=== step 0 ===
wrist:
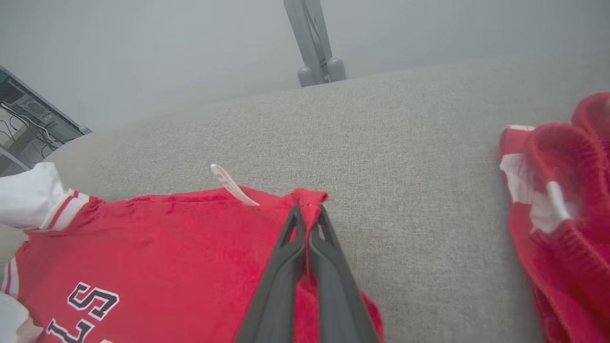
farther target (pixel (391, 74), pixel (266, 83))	pixel (266, 83)
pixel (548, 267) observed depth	4.3 in
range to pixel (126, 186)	11.8 in
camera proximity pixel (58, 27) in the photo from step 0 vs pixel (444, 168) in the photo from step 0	pixel (444, 168) in the photo from step 0
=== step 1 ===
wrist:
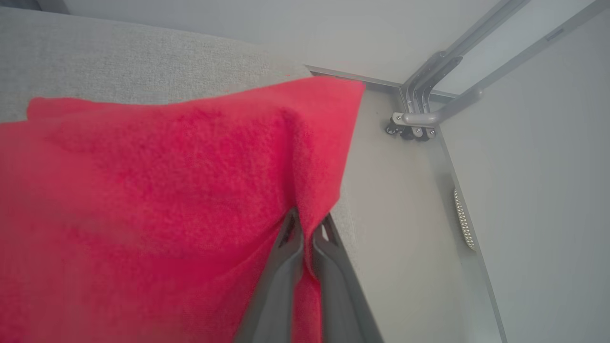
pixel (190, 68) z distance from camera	9.7 in
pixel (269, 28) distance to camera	22.1 in
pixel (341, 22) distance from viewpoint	22.2 in
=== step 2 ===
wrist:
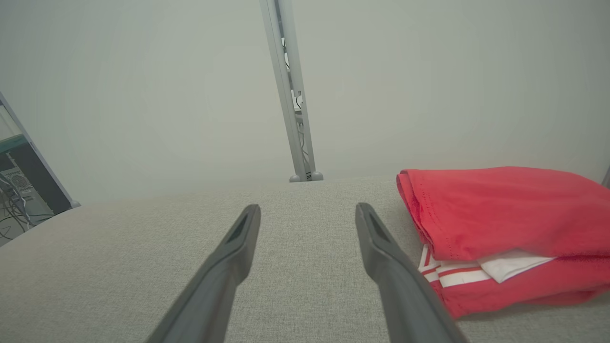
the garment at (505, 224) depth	7.9 in
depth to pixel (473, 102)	24.4 in
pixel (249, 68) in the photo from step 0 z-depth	23.7 in
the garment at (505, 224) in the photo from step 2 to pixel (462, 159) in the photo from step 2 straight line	23.1 in
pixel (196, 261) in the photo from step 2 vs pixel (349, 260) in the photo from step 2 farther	pixel (196, 261) in the photo from step 2
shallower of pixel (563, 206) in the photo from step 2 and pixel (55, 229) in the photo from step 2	pixel (563, 206) in the photo from step 2
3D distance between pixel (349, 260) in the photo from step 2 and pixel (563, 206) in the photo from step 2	8.0 in
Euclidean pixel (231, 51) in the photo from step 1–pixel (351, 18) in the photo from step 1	16.1 in
